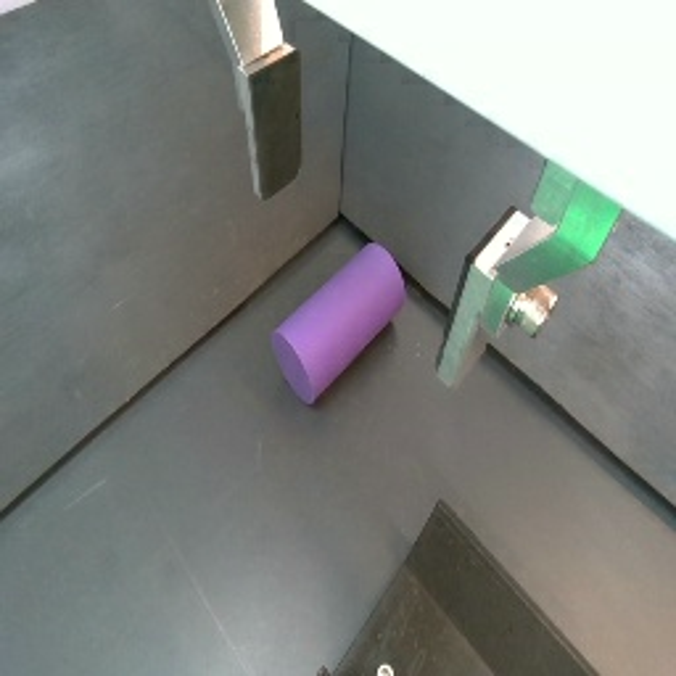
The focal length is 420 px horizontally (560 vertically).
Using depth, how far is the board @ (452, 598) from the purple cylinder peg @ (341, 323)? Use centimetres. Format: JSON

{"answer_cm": 15.1}

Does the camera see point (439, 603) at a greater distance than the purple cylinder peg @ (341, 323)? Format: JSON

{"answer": false}

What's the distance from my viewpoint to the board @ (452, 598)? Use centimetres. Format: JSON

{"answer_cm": 24.5}

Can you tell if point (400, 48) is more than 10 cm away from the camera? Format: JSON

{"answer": false}

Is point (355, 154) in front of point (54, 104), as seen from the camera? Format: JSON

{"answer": false}

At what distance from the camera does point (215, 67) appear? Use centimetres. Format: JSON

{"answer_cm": 33.5}

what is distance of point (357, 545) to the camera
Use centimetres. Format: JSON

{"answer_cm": 27.3}

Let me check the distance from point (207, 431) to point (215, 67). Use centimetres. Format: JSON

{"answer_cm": 22.0}

